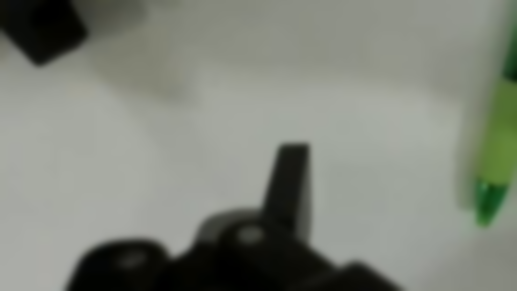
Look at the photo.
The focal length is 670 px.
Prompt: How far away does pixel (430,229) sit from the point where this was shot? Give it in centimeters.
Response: Seen from the camera, pixel (430,229) lies at a depth of 20.4 cm.

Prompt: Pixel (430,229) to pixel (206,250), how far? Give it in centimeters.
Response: The segment joining pixel (430,229) and pixel (206,250) has a length of 10.4 cm.

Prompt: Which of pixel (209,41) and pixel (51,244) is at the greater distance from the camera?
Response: Ranking pixel (209,41) and pixel (51,244) by depth, the farther comes out as pixel (51,244).

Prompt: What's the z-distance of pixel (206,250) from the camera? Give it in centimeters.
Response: The distance from the camera to pixel (206,250) is 12.1 cm.

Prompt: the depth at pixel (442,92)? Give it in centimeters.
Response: Looking through the camera, pixel (442,92) is about 18.2 cm away.

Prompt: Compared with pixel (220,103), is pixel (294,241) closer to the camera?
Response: Yep.

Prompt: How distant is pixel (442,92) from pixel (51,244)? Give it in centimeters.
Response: The real-world distance between pixel (51,244) and pixel (442,92) is approximately 13.6 cm.

